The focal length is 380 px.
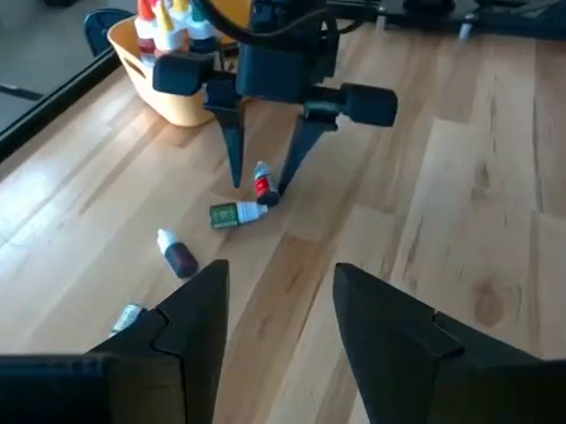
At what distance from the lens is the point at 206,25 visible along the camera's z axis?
36.4 centimetres

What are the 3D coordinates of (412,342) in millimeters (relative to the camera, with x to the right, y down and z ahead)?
(22, 23, 68)

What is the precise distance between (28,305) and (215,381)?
26.9 centimetres

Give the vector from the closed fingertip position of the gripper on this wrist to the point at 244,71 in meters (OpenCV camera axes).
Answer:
(-0.027, -0.111, 0.135)

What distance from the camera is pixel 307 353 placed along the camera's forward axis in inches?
9.94

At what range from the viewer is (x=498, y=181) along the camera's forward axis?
0.348 meters

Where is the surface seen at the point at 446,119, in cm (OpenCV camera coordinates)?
(16.8, -9.6, 40.9)

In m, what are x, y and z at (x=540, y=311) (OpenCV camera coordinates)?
(0.173, 0.067, 0.268)

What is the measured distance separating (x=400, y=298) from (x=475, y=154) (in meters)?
0.335

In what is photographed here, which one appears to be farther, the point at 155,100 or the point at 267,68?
the point at 155,100

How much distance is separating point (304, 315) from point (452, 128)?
0.835ft

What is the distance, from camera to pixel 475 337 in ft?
0.223

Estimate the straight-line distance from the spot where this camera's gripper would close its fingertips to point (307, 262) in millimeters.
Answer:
191

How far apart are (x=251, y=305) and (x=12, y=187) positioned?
283 mm

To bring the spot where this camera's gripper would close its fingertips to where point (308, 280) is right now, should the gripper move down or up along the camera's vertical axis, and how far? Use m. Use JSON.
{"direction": "down", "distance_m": 0.032}

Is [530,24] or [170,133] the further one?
[530,24]

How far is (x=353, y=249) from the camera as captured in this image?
306mm

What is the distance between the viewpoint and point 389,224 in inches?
12.65

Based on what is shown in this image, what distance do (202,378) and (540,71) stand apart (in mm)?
534

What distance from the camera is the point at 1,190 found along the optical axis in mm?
364

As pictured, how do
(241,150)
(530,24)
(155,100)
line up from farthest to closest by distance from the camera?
1. (530,24)
2. (155,100)
3. (241,150)

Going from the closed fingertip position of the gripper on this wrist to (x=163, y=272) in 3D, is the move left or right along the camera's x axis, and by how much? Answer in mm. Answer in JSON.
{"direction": "left", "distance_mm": 97}

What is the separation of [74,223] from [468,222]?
0.339m

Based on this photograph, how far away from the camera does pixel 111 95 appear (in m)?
0.469

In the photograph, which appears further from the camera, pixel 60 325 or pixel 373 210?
pixel 373 210

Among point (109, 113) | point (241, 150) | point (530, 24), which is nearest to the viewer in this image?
point (241, 150)

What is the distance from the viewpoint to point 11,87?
7.099ft
